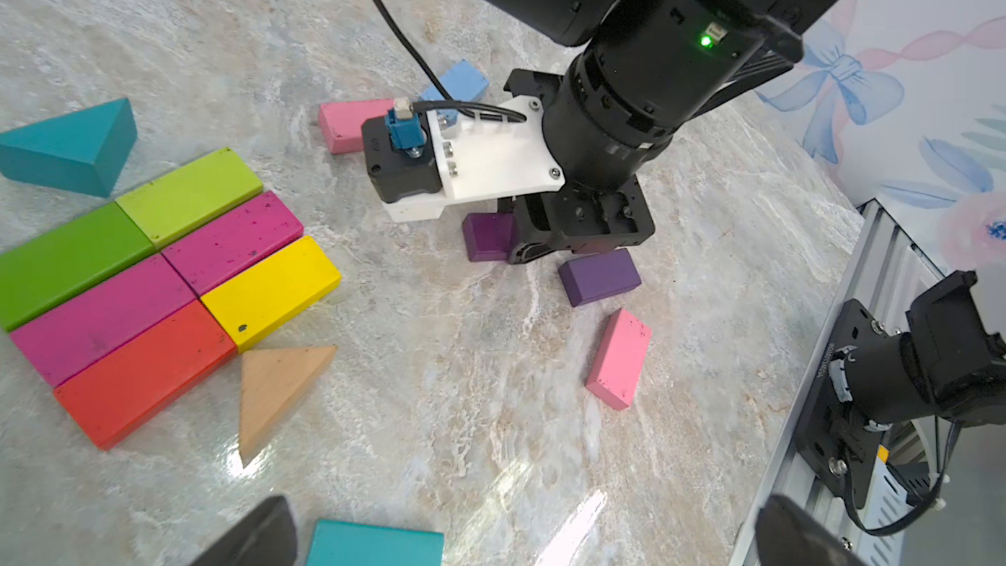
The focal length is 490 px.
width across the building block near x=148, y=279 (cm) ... 2.9
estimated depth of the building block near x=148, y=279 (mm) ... 229
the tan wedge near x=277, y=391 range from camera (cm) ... 22.1
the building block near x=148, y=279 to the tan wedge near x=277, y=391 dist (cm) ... 8.1
